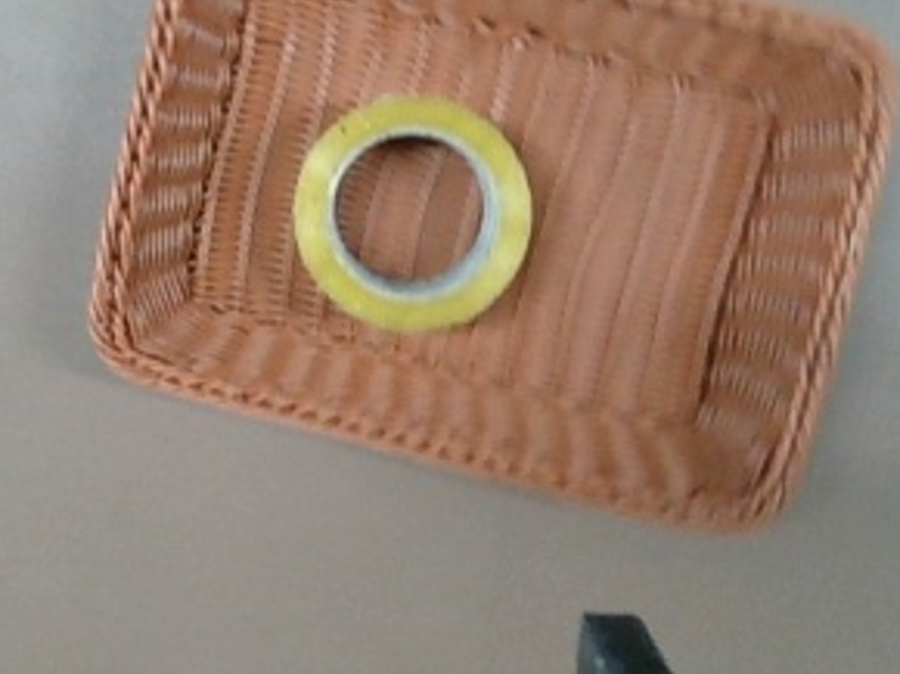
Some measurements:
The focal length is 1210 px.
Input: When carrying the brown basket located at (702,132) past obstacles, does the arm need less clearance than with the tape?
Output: no
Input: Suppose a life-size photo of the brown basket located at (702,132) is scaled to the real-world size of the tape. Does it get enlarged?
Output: no
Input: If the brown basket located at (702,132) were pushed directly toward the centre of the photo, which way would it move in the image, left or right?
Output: left
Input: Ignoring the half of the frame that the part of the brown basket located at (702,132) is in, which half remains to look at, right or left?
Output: left
